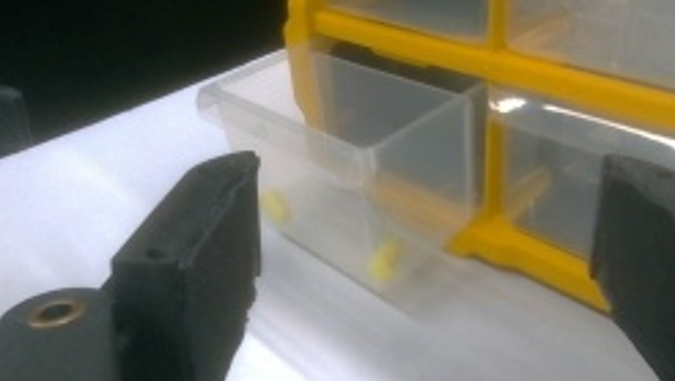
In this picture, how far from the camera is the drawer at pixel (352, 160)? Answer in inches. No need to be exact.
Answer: Somewhere near 9 inches.
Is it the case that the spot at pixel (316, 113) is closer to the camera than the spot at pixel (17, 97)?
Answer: no
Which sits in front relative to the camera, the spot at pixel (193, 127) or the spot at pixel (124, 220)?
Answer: The spot at pixel (124, 220) is nearer.
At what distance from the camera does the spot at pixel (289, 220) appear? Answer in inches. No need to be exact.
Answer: About 13 inches from the camera.
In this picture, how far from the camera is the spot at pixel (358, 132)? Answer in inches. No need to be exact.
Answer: It's about 14 inches away.
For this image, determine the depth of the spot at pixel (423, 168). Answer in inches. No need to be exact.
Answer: It's about 11 inches away.
